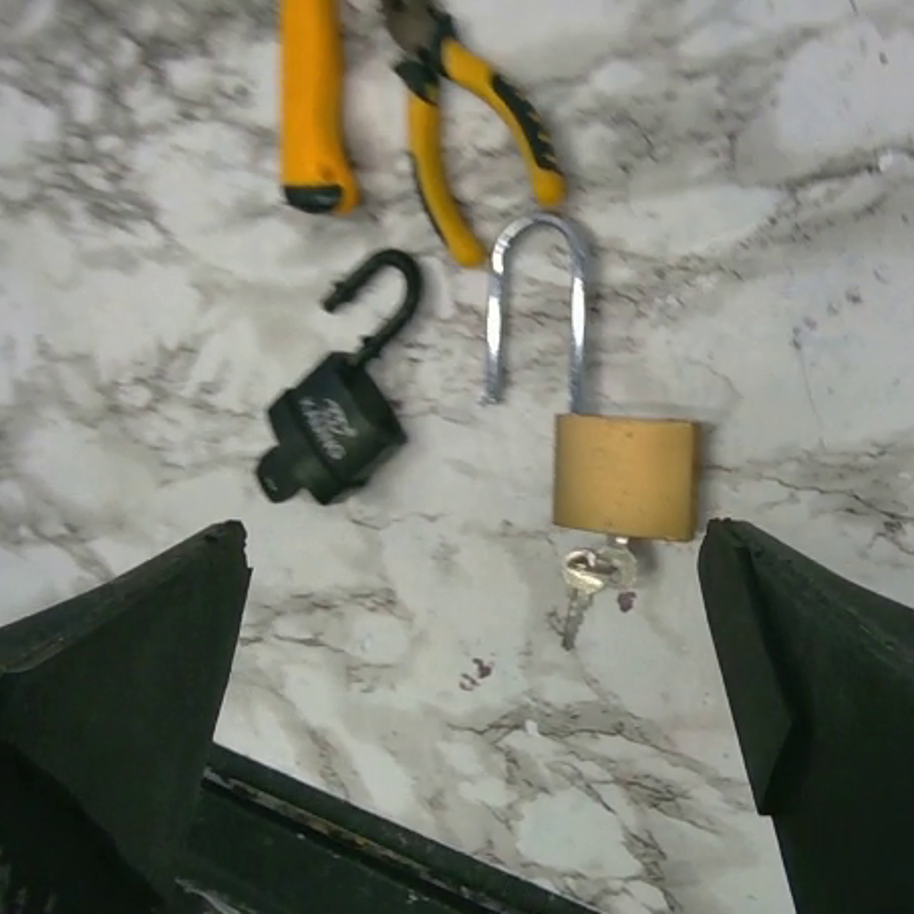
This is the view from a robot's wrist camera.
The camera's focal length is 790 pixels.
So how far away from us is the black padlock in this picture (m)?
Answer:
0.350 metres
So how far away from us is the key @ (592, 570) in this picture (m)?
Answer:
0.324 metres
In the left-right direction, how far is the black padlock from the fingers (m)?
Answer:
left by 0.071 metres
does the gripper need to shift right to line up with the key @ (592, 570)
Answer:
yes
